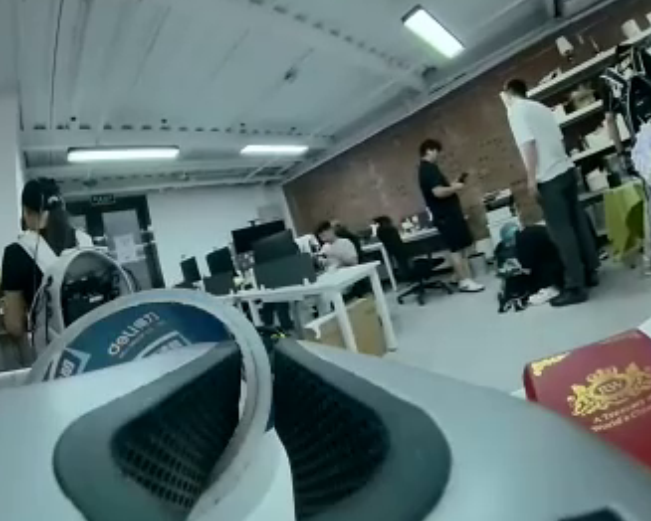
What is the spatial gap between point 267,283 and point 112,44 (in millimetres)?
2375

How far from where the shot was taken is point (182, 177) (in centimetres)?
413.2

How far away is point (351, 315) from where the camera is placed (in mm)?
2348

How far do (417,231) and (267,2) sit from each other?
12.091ft

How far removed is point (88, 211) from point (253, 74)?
3.004 metres

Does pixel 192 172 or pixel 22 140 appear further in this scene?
pixel 192 172

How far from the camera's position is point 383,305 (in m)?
2.578

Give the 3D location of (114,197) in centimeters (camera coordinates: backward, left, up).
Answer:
(-359.8, 302.3, 81.1)

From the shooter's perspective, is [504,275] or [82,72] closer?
[82,72]

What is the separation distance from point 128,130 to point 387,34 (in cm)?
309.8

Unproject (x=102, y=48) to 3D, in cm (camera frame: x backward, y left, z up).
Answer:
(-147.5, 161.9, 154.4)

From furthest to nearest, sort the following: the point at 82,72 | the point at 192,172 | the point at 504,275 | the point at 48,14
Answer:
the point at 192,172, the point at 504,275, the point at 82,72, the point at 48,14

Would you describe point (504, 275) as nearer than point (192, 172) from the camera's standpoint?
Yes

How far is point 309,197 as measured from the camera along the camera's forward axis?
5619mm

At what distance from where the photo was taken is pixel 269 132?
424.1 cm

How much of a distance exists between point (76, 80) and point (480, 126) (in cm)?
475.2

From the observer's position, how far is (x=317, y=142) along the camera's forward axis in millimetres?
4854

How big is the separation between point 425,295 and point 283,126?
305.9 cm

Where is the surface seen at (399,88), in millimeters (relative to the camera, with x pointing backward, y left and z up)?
(-4043, -1190, 2469)

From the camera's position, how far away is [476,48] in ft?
11.273

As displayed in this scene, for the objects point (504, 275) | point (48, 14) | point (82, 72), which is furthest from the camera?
point (504, 275)

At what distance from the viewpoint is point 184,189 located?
4.215m

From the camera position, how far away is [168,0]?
1.203 m
